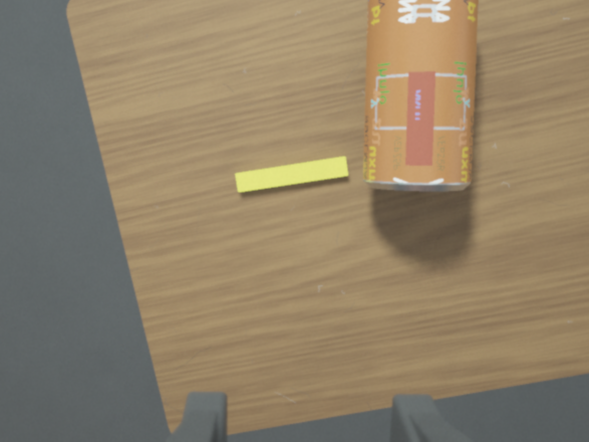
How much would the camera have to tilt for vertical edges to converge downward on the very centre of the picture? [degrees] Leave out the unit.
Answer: 8
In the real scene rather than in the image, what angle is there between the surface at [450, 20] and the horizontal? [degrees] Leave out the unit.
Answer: 21
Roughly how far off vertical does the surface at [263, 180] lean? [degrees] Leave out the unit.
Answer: 90
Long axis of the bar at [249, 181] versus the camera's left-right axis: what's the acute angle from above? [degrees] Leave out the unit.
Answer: 9
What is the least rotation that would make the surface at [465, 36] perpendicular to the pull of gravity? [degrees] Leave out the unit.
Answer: 41
